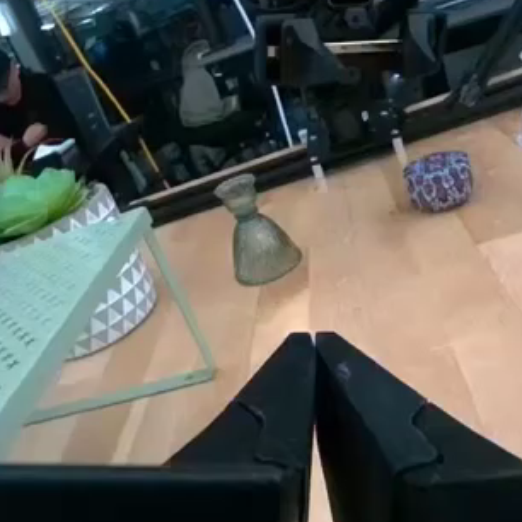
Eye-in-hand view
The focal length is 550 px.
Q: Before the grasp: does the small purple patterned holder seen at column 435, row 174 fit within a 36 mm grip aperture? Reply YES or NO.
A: NO
